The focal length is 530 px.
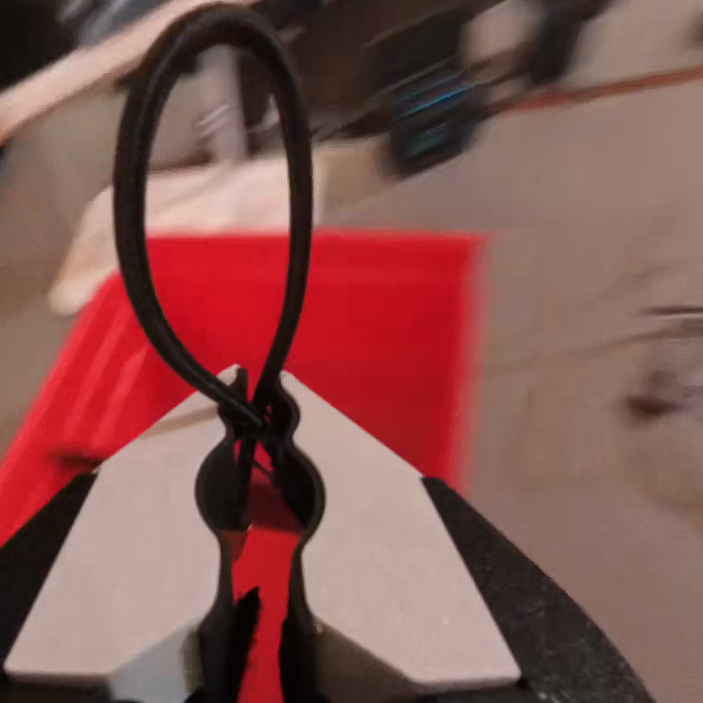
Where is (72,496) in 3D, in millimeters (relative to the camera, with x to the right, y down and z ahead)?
(-48, 25, 80)

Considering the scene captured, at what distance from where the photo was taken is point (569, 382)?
1.196ft

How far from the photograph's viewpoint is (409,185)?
1.629ft

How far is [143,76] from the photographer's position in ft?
0.258

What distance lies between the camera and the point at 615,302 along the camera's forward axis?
402 mm

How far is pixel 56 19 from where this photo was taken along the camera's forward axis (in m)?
0.319

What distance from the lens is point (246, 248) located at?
1.055 ft

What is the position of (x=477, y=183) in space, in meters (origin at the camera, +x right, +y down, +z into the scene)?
(0.093, -0.131, 0.490)

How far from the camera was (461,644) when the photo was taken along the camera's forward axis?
66 millimetres

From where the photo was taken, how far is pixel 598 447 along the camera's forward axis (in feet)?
1.104

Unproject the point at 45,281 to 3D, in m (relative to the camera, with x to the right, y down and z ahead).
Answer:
(-0.289, -0.063, 0.463)

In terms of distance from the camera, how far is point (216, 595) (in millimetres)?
67
